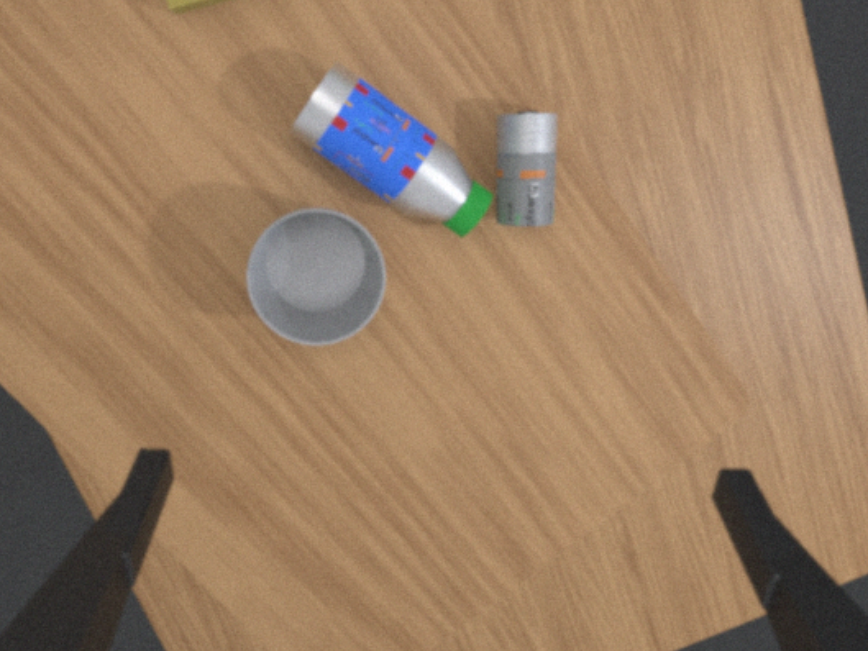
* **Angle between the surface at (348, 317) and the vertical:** 8 degrees
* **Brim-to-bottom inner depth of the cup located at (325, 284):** 5 centimeters
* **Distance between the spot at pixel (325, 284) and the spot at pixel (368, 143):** 9 centimeters
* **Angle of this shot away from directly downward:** 17 degrees
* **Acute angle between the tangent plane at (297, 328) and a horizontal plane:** 84 degrees
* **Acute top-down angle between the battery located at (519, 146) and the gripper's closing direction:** 87 degrees
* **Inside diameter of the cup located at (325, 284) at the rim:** 7 centimeters
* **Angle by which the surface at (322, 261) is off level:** 0 degrees
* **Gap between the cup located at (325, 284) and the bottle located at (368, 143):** 2 centimeters
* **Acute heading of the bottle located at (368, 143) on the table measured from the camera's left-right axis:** 36 degrees
